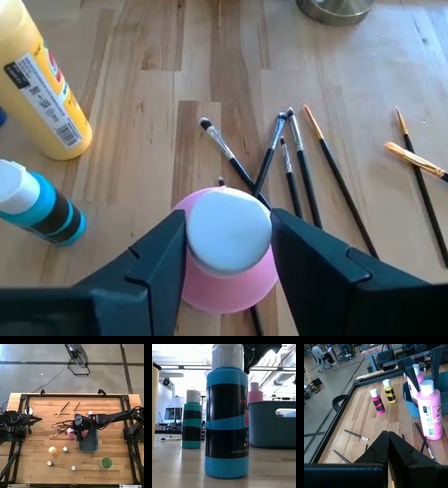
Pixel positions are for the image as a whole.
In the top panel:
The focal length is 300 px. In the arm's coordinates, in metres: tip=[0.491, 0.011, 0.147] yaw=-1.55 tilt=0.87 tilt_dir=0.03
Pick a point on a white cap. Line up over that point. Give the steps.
White cap: at (221, 232)
Going straight down, the gripper lands at: (234, 219)
Gap right in the image ≈ -0.005 m
Gap up in the image ≈ -0.009 m
Image right, in the arm's axes = (cos(yaw), sin(yaw)) = (cos(-1.55), sin(-1.55)) = (0.021, -1.000)
Image up, in the arm's axes = (-sin(yaw), cos(yaw)) = (1.000, 0.021)
Move = gap right · image right + gap up · image up = -0.005 · (0.021, -1.000) + (-0.009) · (1.000, 0.021) = (-0.009, 0.005) m
New position = tip + move = (0.491, 0.011) + (-0.009, 0.005) = (0.482, 0.016) m
Distance to move = √((-0.009)² + 0.005²) = 0.010 m
Lined up before the move (within 0.02 m)? 0.010 < 0.02, so yes
